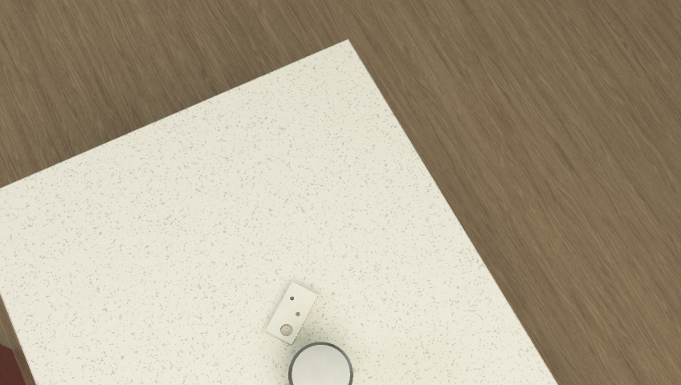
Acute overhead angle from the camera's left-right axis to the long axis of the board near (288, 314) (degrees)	63°
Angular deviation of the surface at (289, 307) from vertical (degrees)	90°
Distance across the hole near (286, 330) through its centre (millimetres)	16 mm
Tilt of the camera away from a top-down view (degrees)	21°
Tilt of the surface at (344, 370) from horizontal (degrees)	0°
